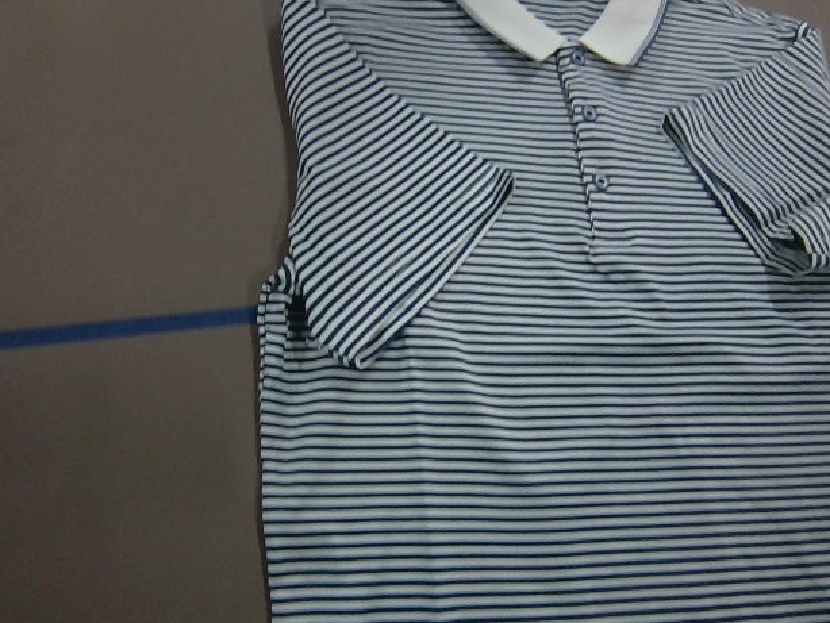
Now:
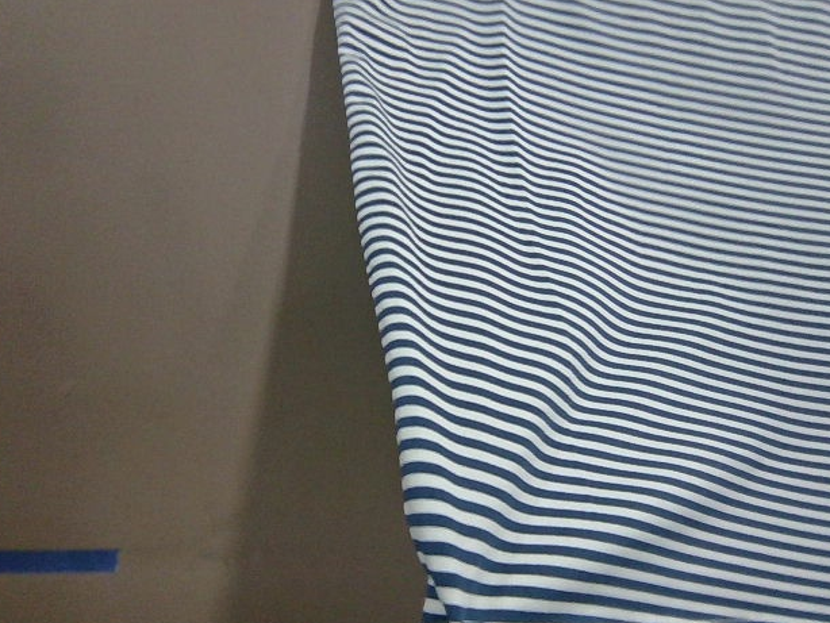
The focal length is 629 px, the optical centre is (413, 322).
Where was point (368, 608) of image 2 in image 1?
out of view
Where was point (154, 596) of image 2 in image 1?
out of view
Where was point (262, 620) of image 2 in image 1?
out of view
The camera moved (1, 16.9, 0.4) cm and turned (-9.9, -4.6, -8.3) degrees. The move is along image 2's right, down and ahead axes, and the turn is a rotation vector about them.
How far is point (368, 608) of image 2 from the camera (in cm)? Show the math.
In image 1: out of view, so can't triangulate
Depth ~ 29.5 cm
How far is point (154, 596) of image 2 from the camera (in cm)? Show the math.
In image 1: out of view, so can't triangulate
Depth ~ 28.3 cm
